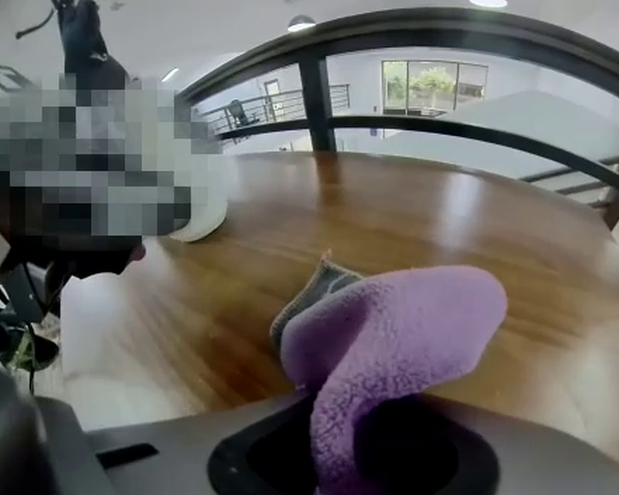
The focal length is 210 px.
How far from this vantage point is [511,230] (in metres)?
0.172

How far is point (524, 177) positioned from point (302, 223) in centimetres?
195.2

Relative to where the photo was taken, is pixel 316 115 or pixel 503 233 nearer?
pixel 503 233

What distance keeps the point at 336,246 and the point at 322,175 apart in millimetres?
200

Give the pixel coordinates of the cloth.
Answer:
(385, 338)

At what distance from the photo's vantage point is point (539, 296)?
0.107m

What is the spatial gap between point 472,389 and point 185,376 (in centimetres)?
19.8

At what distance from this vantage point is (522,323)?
98 mm

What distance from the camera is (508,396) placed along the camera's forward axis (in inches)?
2.72

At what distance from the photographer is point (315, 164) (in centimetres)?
42.5

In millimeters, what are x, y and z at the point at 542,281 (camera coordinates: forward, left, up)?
(116, -204, -21)

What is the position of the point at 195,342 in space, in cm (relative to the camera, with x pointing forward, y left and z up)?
(15.8, 9.6, -7.4)

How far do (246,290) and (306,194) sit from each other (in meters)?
0.182

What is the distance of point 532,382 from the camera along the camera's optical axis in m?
0.067

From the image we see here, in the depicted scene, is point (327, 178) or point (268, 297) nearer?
point (268, 297)

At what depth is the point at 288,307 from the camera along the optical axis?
0.162 meters

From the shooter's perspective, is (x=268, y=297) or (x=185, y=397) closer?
(x=185, y=397)

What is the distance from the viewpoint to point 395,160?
1.235 feet
